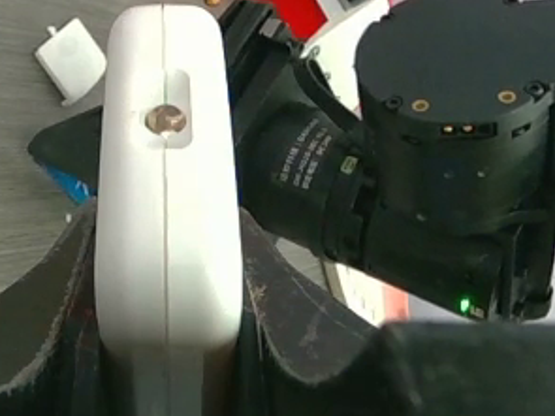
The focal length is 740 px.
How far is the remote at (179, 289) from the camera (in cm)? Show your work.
Real span ≈ 1.8 cm
Opposite edges: (95, 289), (241, 289)
Apparent span = 241 - 95 = 146 px
Distance = focal length * real span / apparent span = 740 * 1.8 / 146 = 9.1 cm
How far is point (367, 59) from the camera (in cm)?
21.6
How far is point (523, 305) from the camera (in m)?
0.26
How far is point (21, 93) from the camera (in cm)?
36.2
